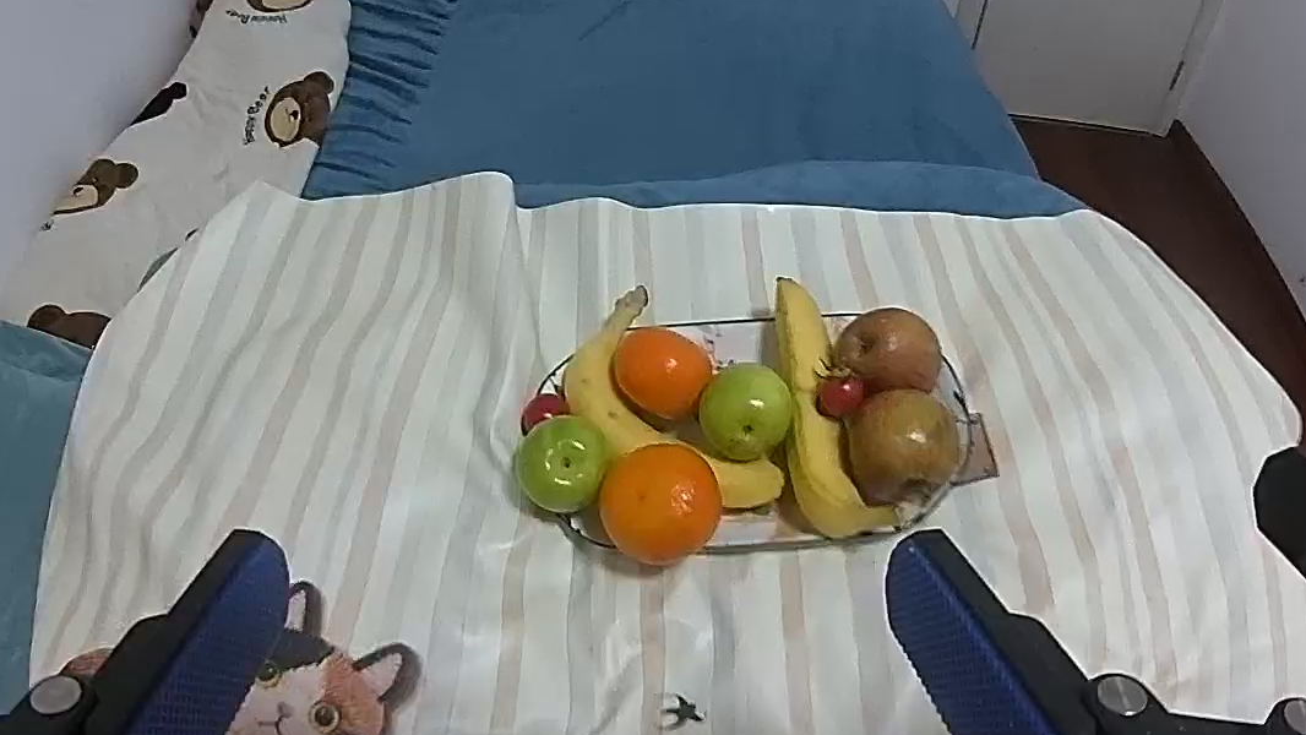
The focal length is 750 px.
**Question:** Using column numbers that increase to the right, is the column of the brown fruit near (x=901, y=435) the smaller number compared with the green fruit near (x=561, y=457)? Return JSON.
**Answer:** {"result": "no"}

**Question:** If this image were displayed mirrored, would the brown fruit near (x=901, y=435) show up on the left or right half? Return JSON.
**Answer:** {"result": "left"}

